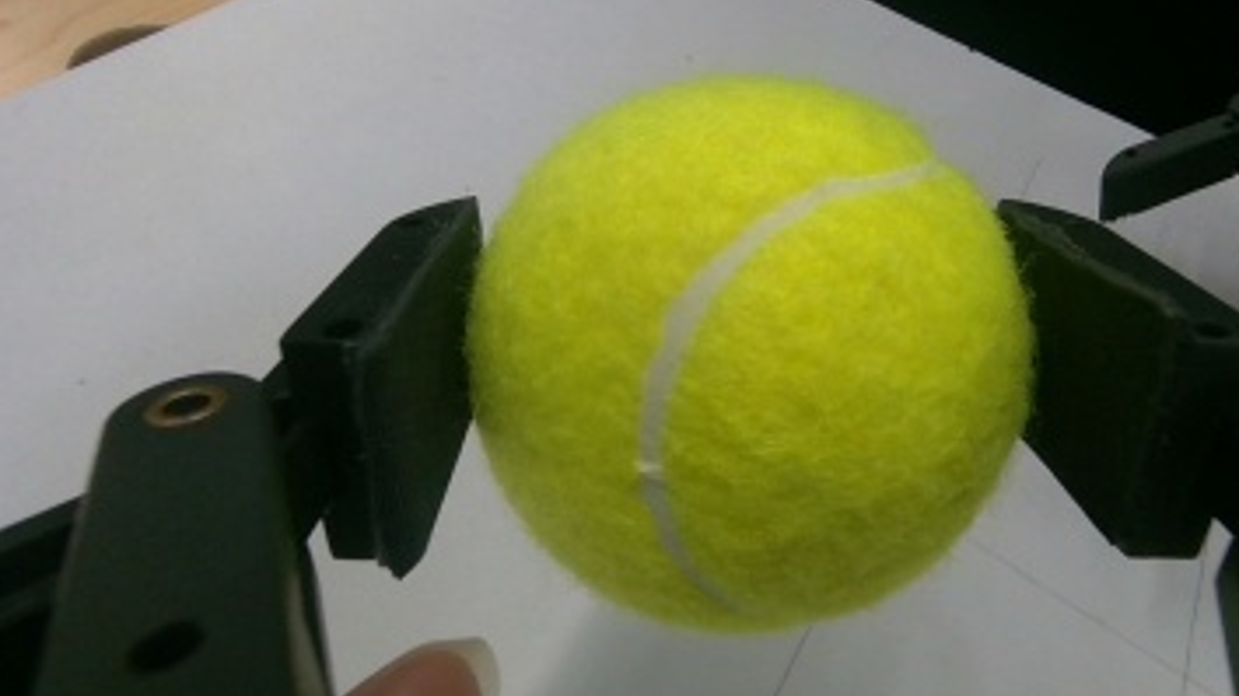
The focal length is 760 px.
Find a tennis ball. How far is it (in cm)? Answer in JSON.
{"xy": [750, 327], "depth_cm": 7.6}
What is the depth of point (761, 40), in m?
0.348
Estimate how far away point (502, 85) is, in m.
0.295
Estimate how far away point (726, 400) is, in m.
0.077
